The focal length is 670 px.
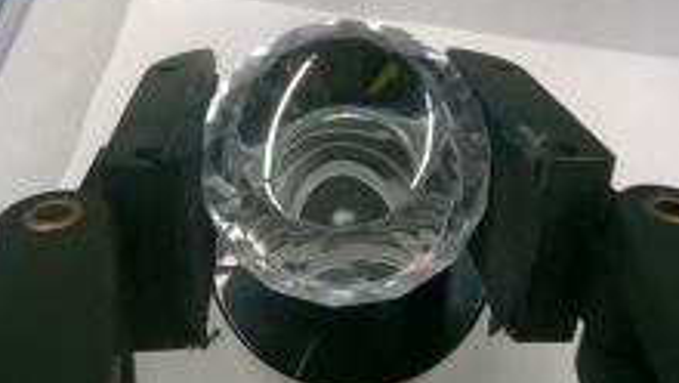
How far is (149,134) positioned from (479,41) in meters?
0.094

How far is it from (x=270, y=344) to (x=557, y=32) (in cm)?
9.7

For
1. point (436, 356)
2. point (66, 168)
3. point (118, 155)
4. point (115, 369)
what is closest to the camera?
point (115, 369)

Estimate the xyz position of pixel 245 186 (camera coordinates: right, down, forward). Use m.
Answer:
(-0.012, -0.001, 0.087)

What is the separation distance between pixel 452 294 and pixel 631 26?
0.276ft

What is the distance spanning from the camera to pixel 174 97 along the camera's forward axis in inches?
3.63

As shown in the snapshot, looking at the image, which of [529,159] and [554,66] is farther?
[554,66]

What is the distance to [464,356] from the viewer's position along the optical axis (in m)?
0.133

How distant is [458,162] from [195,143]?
0.111ft

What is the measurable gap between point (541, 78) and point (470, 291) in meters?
0.059

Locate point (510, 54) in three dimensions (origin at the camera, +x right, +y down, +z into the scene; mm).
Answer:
(38, -31, 153)

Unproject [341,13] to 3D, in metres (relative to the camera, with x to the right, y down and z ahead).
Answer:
(0.000, -0.042, 0.156)

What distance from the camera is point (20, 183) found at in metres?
0.144

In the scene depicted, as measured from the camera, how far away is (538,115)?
8.7cm

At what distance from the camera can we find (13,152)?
14.6cm

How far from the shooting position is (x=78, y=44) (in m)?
0.154

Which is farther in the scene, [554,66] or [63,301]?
[554,66]

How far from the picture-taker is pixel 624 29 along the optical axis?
155mm

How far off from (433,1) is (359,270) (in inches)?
3.63

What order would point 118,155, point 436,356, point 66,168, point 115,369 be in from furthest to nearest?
point 66,168 → point 436,356 → point 118,155 → point 115,369

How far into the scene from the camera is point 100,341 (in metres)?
0.059

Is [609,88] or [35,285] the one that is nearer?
[35,285]

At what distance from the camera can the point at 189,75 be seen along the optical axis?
0.323 ft
